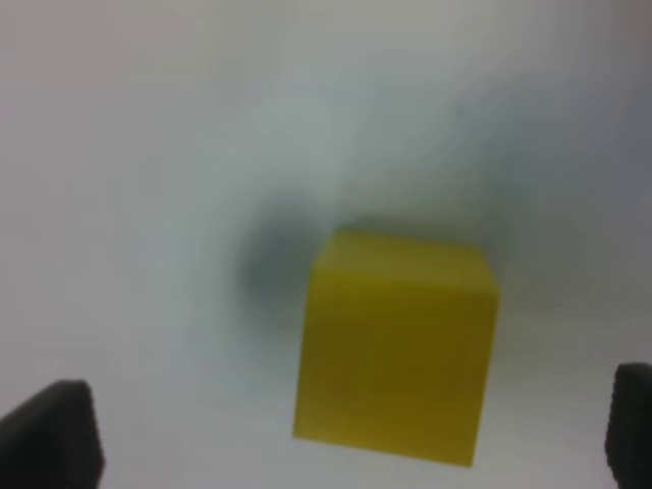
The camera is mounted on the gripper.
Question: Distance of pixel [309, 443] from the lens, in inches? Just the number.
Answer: 6.8

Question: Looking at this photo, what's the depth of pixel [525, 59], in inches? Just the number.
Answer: 5.9

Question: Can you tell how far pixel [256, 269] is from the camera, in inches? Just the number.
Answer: 6.5

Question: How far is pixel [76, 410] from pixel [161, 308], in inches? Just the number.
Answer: 2.4

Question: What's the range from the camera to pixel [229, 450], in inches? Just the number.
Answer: 6.9

